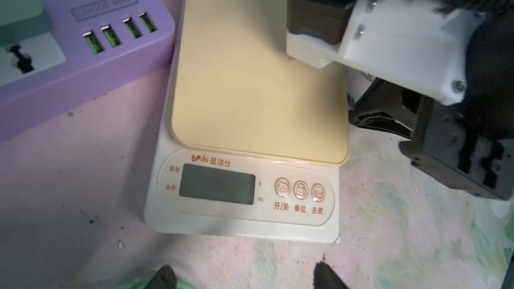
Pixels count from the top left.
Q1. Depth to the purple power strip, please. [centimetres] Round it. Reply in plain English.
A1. About 11 cm.

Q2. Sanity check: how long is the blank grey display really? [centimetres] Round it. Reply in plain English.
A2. That's around 5 cm.

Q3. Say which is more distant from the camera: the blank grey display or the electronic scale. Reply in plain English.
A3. the electronic scale

